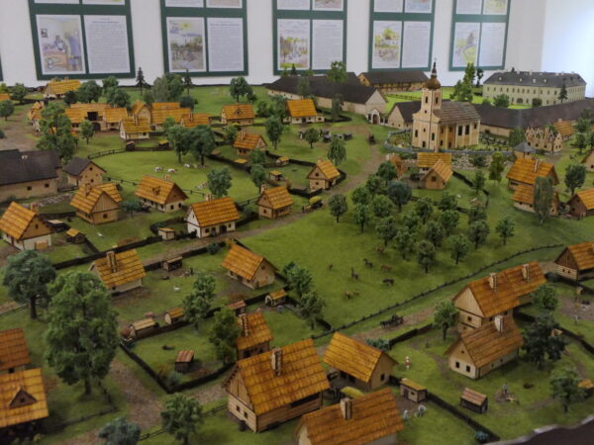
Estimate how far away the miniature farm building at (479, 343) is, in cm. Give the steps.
Opposite edges: (448, 367), (518, 328)
Actual size ≈ 14.2 cm
Size in the image = sqrt((518 - 448)^2 + (367 - 328)^2) = 80 px
Focal length ≈ 630 px
Depth = focal length * actual size / size in the image = 630 * 14.2 / 80 = 111.8 cm
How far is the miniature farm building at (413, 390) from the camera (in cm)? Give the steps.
Opposite edges: (399, 385), (426, 398)
Actual size ≈ 5.2 cm
Size in the image = sqrt((426 - 399)^2 + (398 - 385)^2) = 30 px
Depth = focal length * actual size / size in the image = 630 * 5.2 / 30 = 109.2 cm
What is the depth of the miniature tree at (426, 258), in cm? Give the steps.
Opposite edges: (425, 239), (425, 273)
Actual size ≈ 7.2 cm
Size in the image = 273 - 239 = 34 px
Depth = focal length * actual size / size in the image = 630 * 7.2 / 34 = 133.4 cm
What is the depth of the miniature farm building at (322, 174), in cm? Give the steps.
Opposite edges: (307, 175), (340, 175)
Actual size ≈ 13.4 cm
Size in the image = 340 - 307 = 33 px
Depth = focal length * actual size / size in the image = 630 * 13.4 / 33 = 255.8 cm
